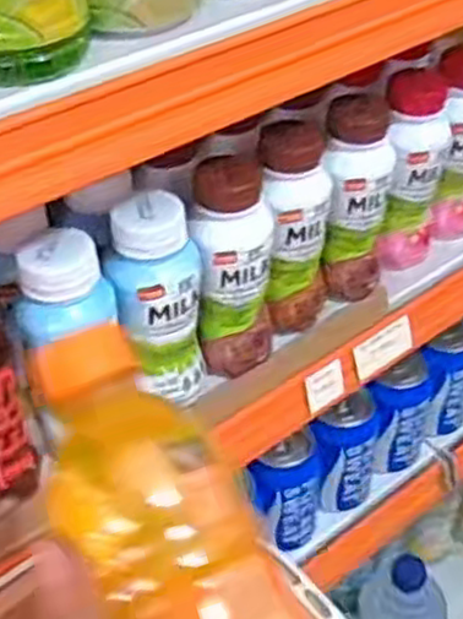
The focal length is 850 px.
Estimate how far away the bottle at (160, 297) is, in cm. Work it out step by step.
Endpoints: (129, 197), (195, 397)
Real size ≈ 12.1 cm
Size in the image = √((195 - 129)² + (397 - 197)²) = 211 px
Distance = focal length · real size / size in the image = 850 · 12.1 / 211 = 48.7 cm
